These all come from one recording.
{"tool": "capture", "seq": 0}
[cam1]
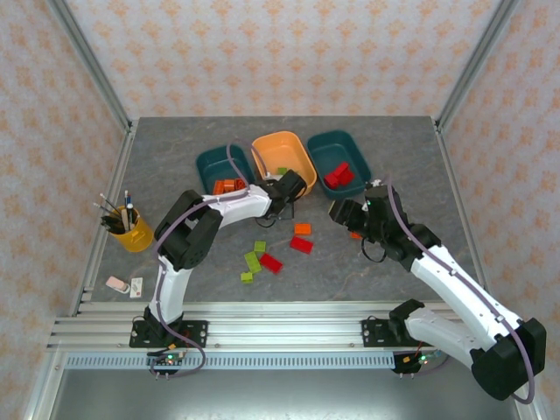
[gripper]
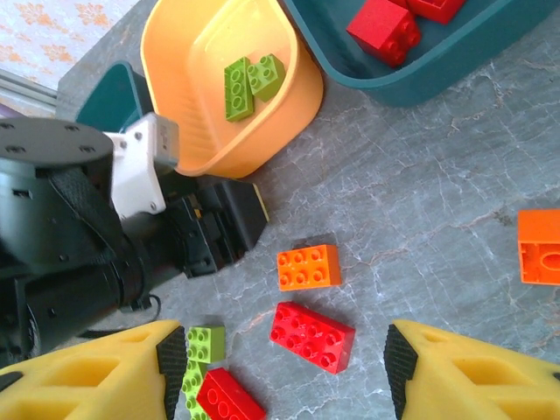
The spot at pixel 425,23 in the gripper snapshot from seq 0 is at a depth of twenty-six centimetres.
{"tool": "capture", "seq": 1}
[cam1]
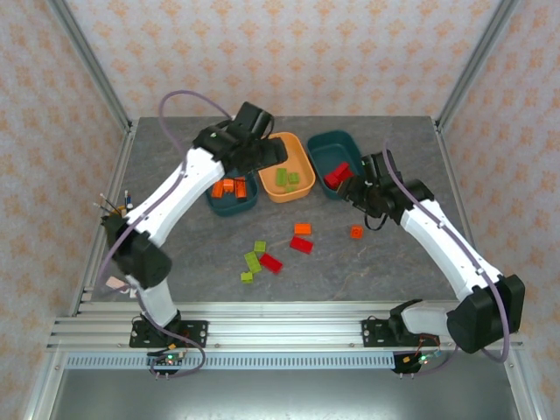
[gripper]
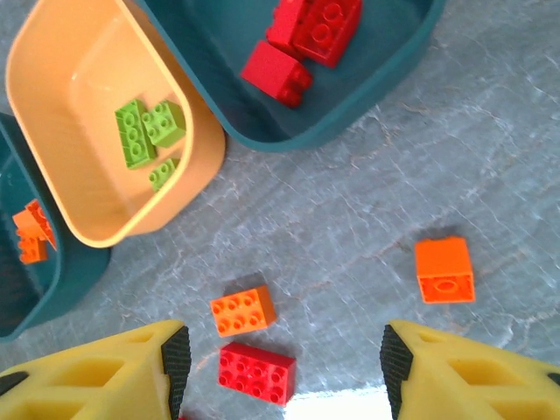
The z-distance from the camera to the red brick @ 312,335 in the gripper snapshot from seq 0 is twenty-six centimetres.
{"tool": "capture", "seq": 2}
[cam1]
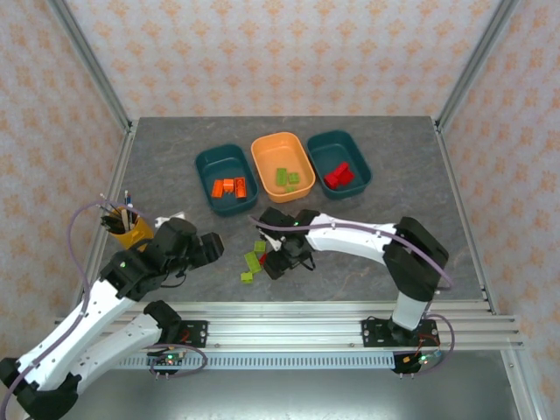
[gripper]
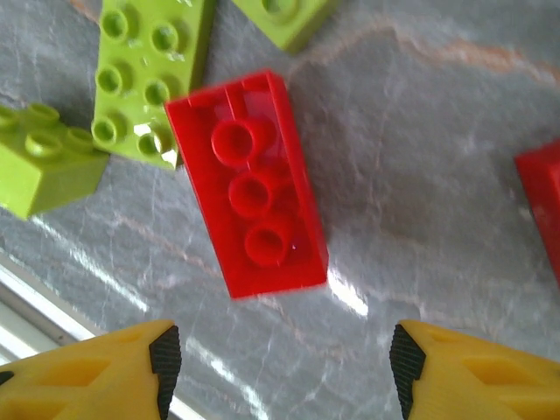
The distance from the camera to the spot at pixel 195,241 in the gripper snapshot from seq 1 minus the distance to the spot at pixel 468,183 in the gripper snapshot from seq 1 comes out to nine centimetres.
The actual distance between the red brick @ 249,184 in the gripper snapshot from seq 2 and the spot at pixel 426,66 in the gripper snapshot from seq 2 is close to six centimetres.
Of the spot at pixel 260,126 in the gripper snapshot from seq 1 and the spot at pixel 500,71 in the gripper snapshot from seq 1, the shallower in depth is the spot at pixel 500,71 in the gripper snapshot from seq 1.
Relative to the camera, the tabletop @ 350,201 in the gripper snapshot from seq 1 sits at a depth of twenty-six centimetres.
